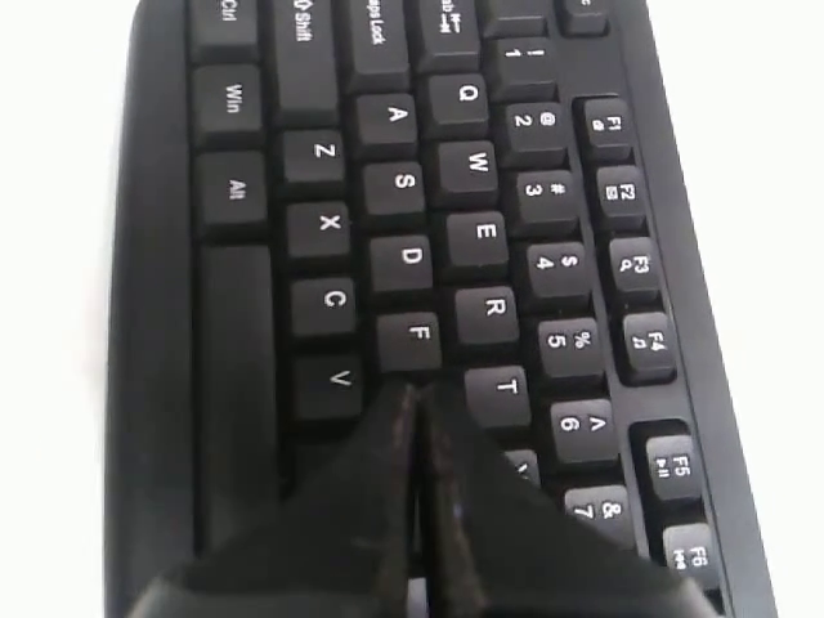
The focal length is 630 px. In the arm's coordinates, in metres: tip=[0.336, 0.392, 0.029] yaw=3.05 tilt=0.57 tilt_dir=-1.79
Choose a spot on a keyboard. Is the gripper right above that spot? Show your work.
Keyboard: pixel (376, 189)
Where the gripper would land: (408, 454)
Gap right in the picture ≈ -0.009 m
Gap up in the picture ≈ 0.062 m
Picture right, in the arm's axes = (cos(yaw), sin(yaw)) = (cos(3.05), sin(3.05)) = (-0.996, 0.091)
Picture up, in the arm's axes = (-sin(yaw), cos(yaw)) = (-0.091, -0.996)
Move = gap right × picture right + gap up × picture up = -0.009 × (-0.996, 0.091) + 0.062 × (-0.091, -0.996) = (0.003, -0.063) m
Goal = tip + move = (0.336, 0.392) + (0.003, -0.063) = (0.339, 0.329) m
Length of the move = √(0.003² + (-0.063)²) = 0.063 m
Lined up (within 0.02 m)? 0.063 ≥ 0.02, so no
